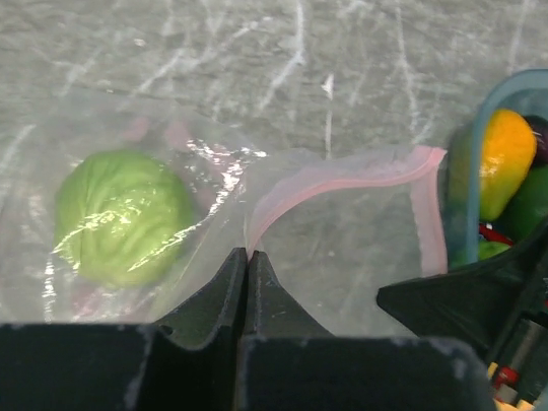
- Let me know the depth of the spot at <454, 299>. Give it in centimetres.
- Approximately 23.0 centimeters.
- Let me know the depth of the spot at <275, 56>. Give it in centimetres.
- Approximately 37.6 centimeters.
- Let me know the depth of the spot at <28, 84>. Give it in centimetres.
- Approximately 32.1 centimeters.
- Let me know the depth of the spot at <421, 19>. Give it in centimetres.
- Approximately 41.9 centimeters.
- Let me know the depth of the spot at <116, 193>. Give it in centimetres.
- Approximately 30.1 centimeters.
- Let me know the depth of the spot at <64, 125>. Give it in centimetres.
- Approximately 32.6 centimeters.
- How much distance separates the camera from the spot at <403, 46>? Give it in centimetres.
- Approximately 41.1 centimeters.
